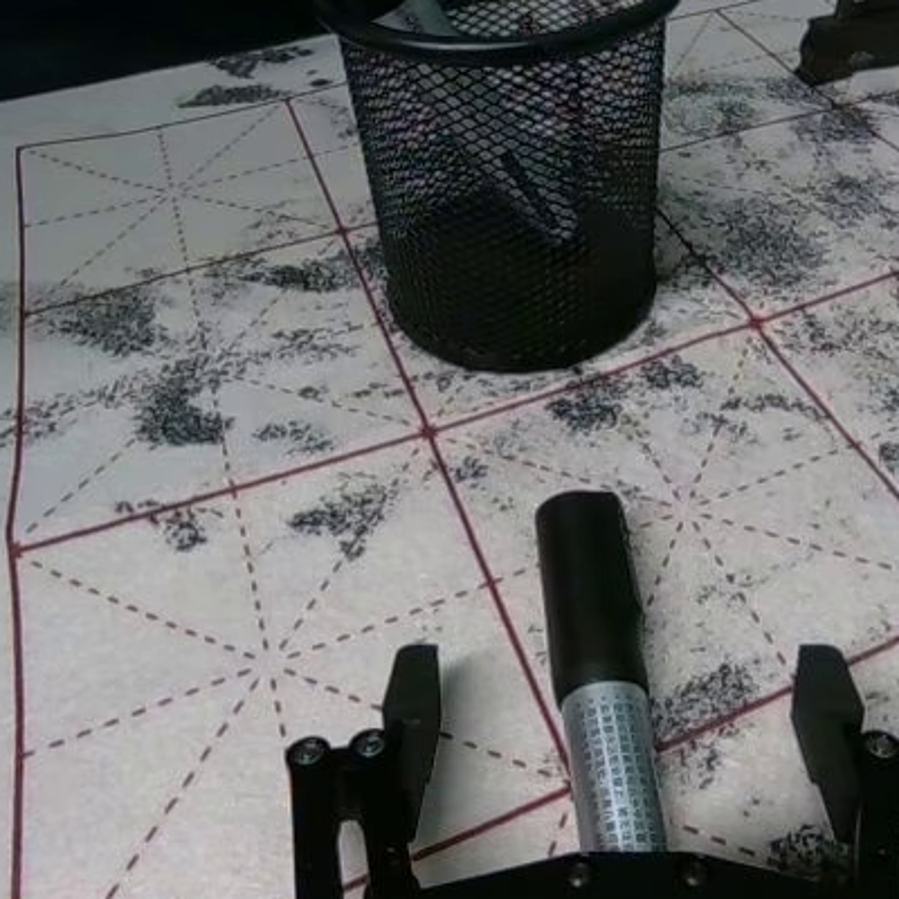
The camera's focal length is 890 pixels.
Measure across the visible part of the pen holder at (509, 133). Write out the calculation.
Real span: about 7.5 cm
Opposite edges: (360, 138), (657, 138)
Apparent span = 657 - 360 = 297 px
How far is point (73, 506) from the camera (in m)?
0.223
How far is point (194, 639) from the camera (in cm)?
19.7
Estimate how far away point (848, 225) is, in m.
0.299
